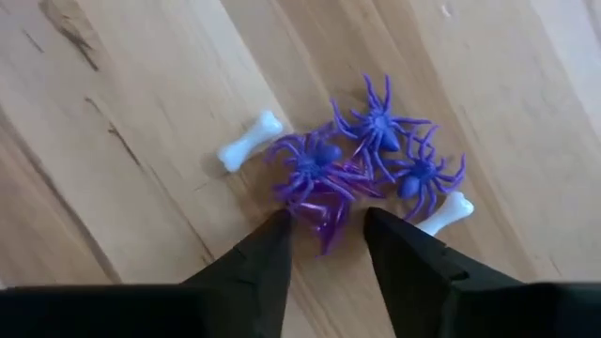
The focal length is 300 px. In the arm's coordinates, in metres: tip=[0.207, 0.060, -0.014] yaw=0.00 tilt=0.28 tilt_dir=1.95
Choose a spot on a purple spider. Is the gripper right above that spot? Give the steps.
Purple spider: pixel (315, 169)
Going straight down, the gripper lands at: (335, 220)
Error right in the picture ≈ -0.008 m
Error up in the picture ≈ 0.019 m
Picture right, in the arm's axes = (cos(yaw), sin(yaw)) = (cos(0.00), sin(0.00)) = (1.000, 0.000)
Picture up, in the arm's axes = (-sin(yaw), cos(yaw)) = (0.000, 1.000)
Move = error right × picture right + error up × picture up = -0.008 × (1.000, 0.000) + 0.019 × (0.000, 1.000) = (-0.008, 0.019) m
New position = tip + move = (0.207, 0.060) + (-0.008, 0.019) = (0.199, 0.079) m
Length of the move = √((-0.008)² + 0.019²) = 0.021 m
Lined up (within 0.02 m)? 0.021 ≥ 0.02, so no
